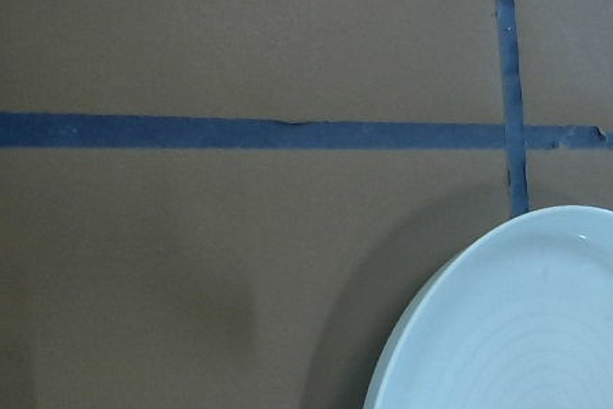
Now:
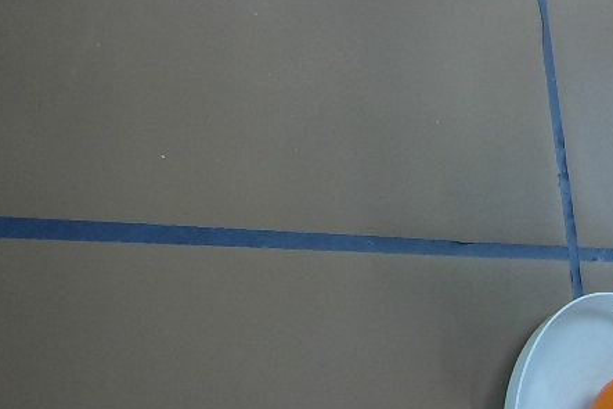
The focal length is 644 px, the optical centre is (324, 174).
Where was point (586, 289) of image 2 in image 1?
[534, 197]
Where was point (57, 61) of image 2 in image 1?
out of view
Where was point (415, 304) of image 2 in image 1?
[178, 245]
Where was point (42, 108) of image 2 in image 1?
out of view
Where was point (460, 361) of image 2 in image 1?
[274, 345]
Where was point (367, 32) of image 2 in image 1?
out of view
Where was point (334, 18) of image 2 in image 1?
out of view
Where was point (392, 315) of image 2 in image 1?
[120, 270]
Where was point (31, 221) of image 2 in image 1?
out of view
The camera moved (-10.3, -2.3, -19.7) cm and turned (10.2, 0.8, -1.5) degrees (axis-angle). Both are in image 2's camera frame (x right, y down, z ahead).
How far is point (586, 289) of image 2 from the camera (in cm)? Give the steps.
Same point in image 1: (534, 197)
Lens distortion: small
Corrected for the turn = (534, 197) rotated by (-10.2, -0.8, 1.5) degrees = (527, 319)
Parallax in x = 527 - 586 = -59 px
Pixels from centre = 527 - 324 = 203 px
Depth = (focal length · move right - pixels from centre · move ahead) / parallax = (644 · (-10.3) - 203 · (-19.7)) / (-59) = (-6633.2 - (-3999.1)) / (-59) = -2634.1 / (-59) = 44.6 cm
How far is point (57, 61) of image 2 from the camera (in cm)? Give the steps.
Same point in image 1: out of view, so can't triangulate
Depth ≈ 32.3 cm
